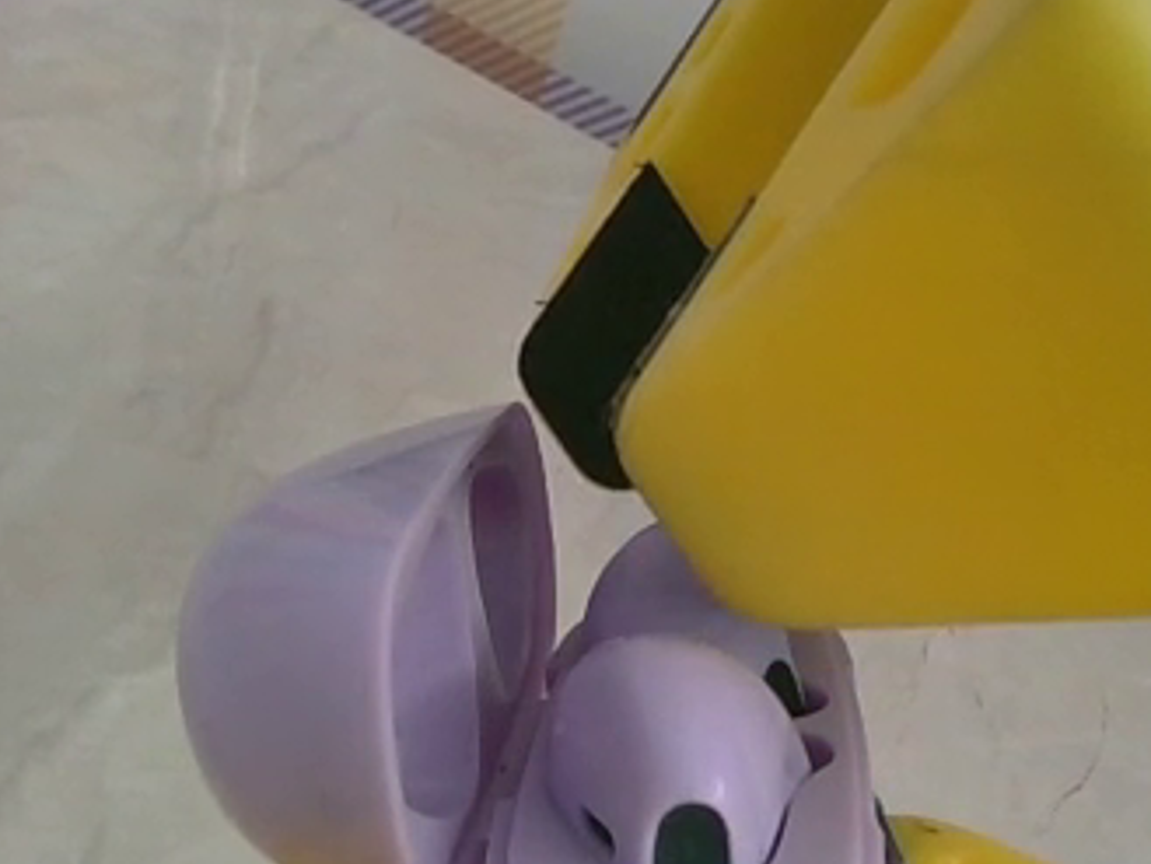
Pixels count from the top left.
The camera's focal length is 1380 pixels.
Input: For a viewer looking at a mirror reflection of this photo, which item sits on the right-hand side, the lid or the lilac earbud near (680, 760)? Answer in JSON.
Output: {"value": "the lid"}
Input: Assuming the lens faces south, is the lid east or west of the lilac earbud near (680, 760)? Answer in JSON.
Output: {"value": "east"}
